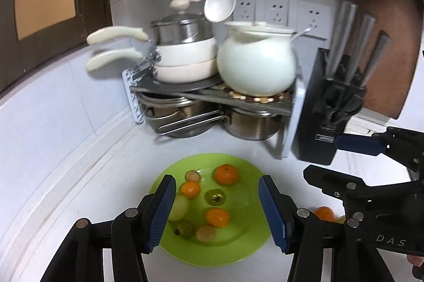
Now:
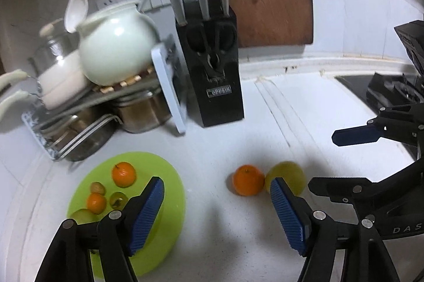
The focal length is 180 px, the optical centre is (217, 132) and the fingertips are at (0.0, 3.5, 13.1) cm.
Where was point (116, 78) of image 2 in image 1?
[252, 92]
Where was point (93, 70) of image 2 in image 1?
[235, 76]
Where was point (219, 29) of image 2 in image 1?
[353, 98]
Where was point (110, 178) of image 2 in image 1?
[209, 172]
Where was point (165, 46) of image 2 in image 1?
[304, 86]
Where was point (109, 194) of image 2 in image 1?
[207, 187]
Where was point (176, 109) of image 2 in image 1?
[290, 140]
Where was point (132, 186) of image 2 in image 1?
[230, 188]
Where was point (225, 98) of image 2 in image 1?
[325, 145]
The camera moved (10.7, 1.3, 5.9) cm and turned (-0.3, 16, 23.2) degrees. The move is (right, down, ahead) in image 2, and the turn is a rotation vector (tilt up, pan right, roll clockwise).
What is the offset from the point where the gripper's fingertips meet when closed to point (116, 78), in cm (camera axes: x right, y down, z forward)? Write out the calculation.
Same point in image 1: (252, 92)
Lens distortion: too large to triangulate
Depth ~ 24.6 cm
Right of the camera ~ -16.0 cm
Down from the camera ~ -8.7 cm
Offset = (right, down, depth) - fingertips = (-16.0, -8.7, 24.6) - (0.0, 3.5, 13.1) = (-16.0, -12.2, 11.5) cm
If I closed now, would that point be between the fingertips? no
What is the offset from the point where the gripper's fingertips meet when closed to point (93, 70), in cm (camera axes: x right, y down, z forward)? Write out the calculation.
Same point in image 1: (235, 76)
Lens distortion: too large to triangulate
Depth ~ 22.3 cm
Right of the camera ~ -19.6 cm
Down from the camera ~ -9.8 cm
Offset = (right, down, depth) - fingertips = (-19.6, -9.8, 22.3) - (0.0, 3.5, 13.1) = (-19.6, -13.3, 9.2) cm
If I closed now, would that point be between the fingertips? no
